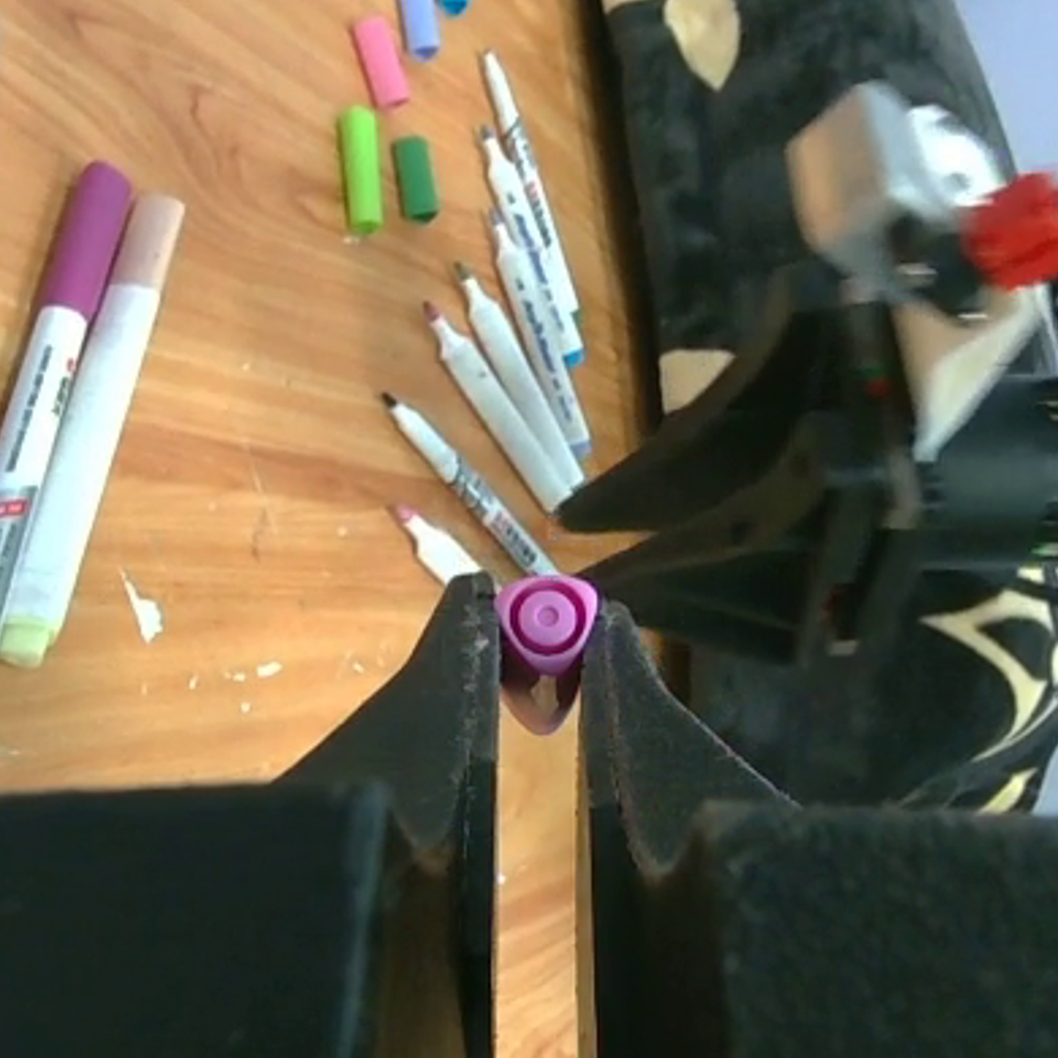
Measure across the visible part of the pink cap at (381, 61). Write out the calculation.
Actual span ≈ 3.3 cm
Edge pixels: (368, 17), (394, 105)
Span in the image = √((394 - 368)² + (105 - 17)²) = 92 px
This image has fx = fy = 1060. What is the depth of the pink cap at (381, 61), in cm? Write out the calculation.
Depth = focal length · actual span / span in the image = 1060 · 3.3 / 92 = 38.0 cm
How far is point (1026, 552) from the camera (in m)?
0.292
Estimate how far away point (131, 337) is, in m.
0.245
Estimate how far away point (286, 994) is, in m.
0.031
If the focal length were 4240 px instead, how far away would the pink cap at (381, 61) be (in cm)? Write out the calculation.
Depth = focal length · actual span / span in the image = 4240 · 3.3 / 92 = 152.1 cm
